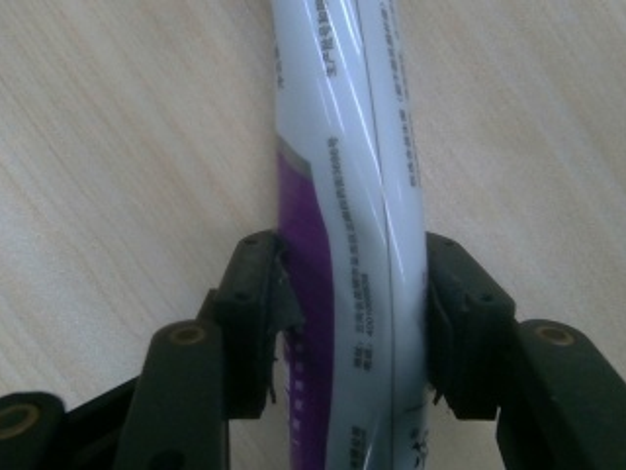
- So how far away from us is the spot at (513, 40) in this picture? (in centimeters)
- 11.6 cm.
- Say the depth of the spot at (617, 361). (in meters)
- 0.124 m.
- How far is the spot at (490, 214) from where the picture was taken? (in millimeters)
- 119 mm.
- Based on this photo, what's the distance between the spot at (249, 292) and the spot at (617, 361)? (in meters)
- 0.116 m.
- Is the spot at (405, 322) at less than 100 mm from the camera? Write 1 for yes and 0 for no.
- 1
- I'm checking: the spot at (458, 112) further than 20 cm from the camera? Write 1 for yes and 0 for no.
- 0
